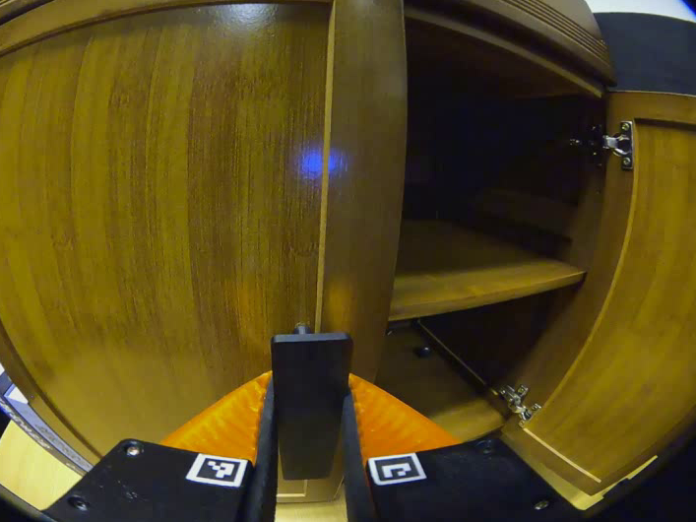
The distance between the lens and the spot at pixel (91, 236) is 11.6cm.
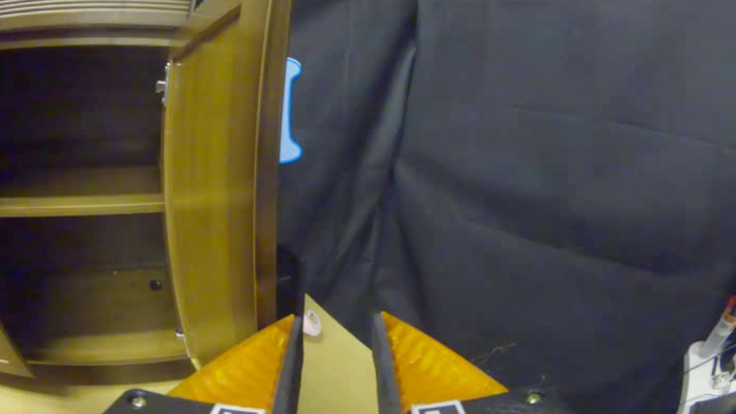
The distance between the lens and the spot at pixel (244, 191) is 13.3cm.
